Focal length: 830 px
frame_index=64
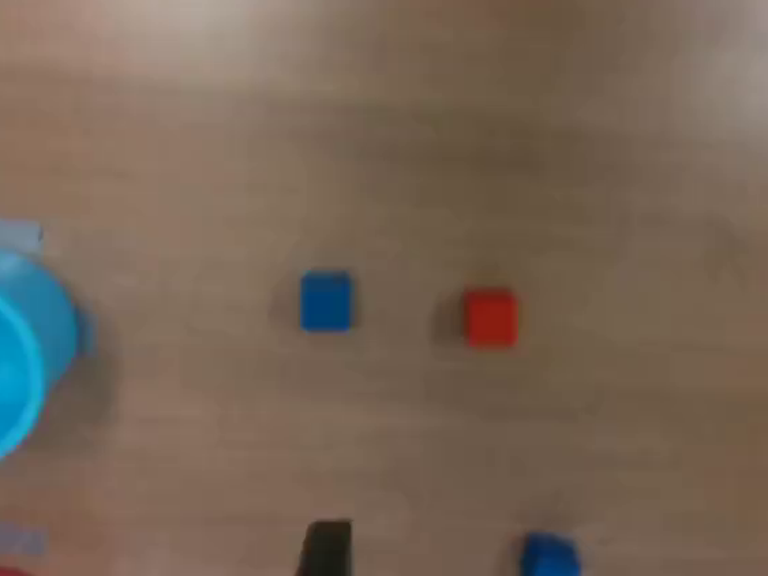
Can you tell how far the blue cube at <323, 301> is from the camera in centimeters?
42.1 cm
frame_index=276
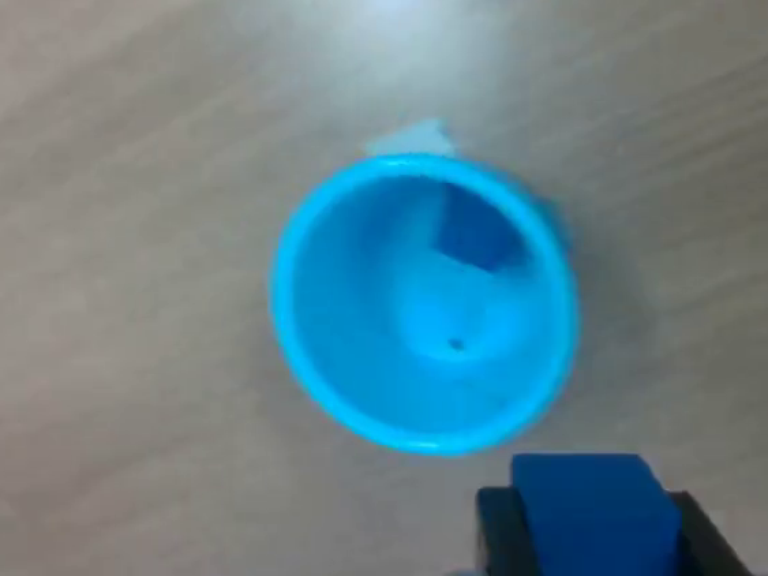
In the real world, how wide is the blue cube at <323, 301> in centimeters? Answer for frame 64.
2.7 cm
